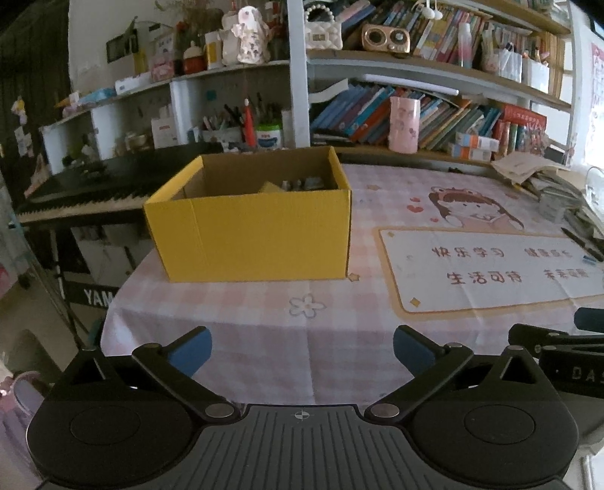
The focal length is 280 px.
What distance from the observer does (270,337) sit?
0.931ft

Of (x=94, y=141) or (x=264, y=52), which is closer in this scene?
(x=264, y=52)

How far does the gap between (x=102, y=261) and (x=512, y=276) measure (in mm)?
1440

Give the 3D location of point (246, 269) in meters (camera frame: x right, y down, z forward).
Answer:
(-0.067, 0.012, 0.319)

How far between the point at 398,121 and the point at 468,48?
1.096 ft

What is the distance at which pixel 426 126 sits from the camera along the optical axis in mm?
700

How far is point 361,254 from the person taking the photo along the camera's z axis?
37.5cm

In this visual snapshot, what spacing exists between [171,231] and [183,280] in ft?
0.229

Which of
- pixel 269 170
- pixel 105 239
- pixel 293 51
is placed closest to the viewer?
pixel 269 170

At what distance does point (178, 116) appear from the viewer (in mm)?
740

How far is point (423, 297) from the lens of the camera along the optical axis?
0.990 ft

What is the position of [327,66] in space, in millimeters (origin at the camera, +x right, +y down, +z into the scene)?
(68, -564, 684)

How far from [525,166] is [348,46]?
1.893 feet

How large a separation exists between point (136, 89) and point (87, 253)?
2.729 feet

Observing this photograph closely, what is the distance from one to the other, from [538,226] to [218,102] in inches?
40.58

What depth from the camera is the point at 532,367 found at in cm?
6.4

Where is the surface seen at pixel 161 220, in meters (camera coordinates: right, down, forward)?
(-0.158, -0.043, 0.280)

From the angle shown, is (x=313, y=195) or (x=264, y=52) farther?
(x=264, y=52)

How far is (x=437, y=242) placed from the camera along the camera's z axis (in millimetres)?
392

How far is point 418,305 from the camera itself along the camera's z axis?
291 mm

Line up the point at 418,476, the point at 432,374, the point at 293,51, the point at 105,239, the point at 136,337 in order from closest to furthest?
the point at 418,476, the point at 432,374, the point at 136,337, the point at 293,51, the point at 105,239

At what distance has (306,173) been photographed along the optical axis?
449 millimetres

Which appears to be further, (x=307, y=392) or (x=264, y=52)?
(x=264, y=52)
